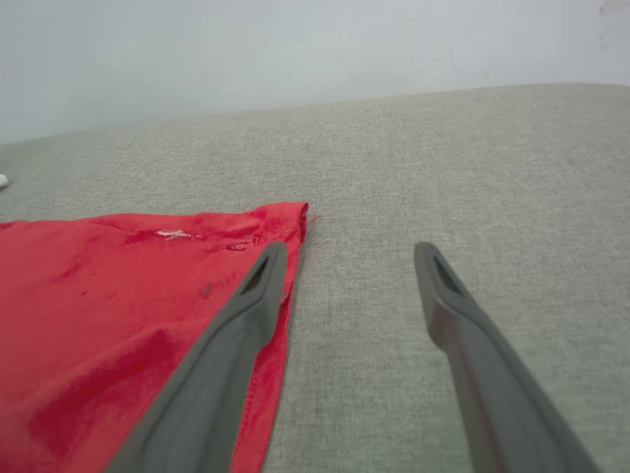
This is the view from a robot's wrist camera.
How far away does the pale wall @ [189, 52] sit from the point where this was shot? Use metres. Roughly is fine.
The camera is 0.46 metres from the pale wall @ [189, 52].
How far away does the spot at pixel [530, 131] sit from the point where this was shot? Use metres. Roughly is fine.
The camera is 0.23 metres from the spot at pixel [530, 131].
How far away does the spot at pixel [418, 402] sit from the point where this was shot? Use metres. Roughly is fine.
The camera is 0.12 metres from the spot at pixel [418, 402].
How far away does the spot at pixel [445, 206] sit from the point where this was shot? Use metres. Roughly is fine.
The camera is 0.19 metres from the spot at pixel [445, 206].
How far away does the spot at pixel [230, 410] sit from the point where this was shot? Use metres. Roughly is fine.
The camera is 0.07 metres from the spot at pixel [230, 410].
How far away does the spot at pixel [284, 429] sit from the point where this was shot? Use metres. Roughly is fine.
The camera is 0.13 metres from the spot at pixel [284, 429].
